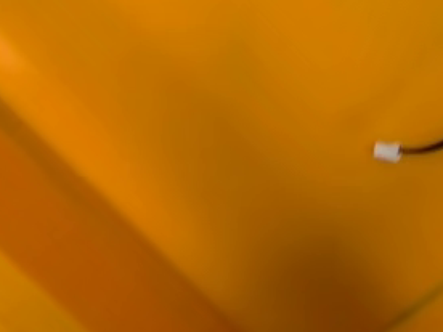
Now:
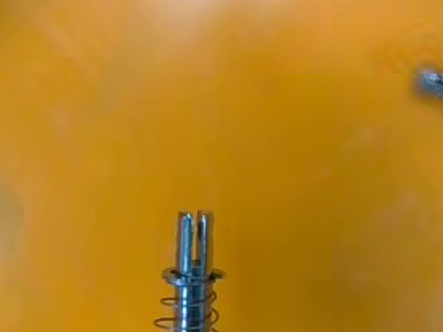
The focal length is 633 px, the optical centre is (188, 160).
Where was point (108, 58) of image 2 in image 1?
out of view
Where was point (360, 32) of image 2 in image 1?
out of view
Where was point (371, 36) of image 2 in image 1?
out of view
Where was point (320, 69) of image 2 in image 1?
out of view
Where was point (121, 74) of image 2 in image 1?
out of view
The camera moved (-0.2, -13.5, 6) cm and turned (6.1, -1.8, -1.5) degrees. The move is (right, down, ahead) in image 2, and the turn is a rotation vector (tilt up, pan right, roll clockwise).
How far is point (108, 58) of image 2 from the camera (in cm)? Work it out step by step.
Same point in image 1: out of view, so can't triangulate
Depth by eye ≈ 13.0 cm
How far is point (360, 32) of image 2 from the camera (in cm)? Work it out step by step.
Same point in image 1: out of view, so can't triangulate
Depth by eye ≈ 12.4 cm
